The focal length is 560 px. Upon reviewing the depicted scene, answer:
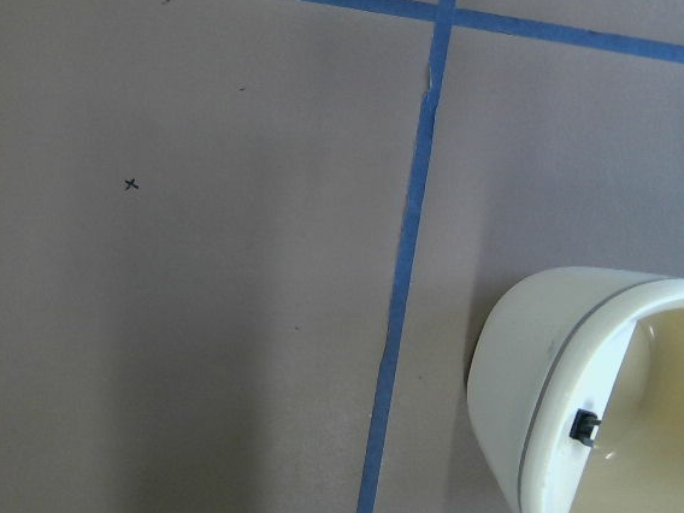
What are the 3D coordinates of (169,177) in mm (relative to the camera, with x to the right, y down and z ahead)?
(-101, -46, 327)

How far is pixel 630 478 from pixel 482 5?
28.4 centimetres

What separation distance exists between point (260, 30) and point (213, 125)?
0.061 meters

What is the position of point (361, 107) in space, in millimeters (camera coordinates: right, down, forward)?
(12, -87, 326)

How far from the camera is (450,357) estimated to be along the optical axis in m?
0.336

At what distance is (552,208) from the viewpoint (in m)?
0.331

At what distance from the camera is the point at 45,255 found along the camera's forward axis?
32.9 centimetres

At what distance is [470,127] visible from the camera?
327mm

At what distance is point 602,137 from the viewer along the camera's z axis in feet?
1.080

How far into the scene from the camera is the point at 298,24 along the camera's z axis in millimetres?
323

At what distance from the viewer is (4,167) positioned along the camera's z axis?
32.6cm

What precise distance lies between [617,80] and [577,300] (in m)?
0.170

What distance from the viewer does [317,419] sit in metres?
0.338

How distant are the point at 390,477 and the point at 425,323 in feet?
0.322

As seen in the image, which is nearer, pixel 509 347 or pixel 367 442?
pixel 509 347
